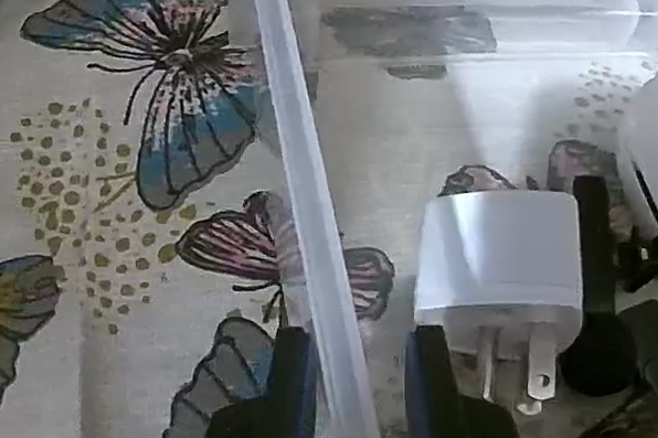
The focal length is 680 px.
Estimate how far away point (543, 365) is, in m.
0.14
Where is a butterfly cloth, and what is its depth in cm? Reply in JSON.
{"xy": [99, 150], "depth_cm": 18.2}
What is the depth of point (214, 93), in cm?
19.7
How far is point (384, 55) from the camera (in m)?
0.21
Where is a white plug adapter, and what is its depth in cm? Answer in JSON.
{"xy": [497, 260], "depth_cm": 14.3}
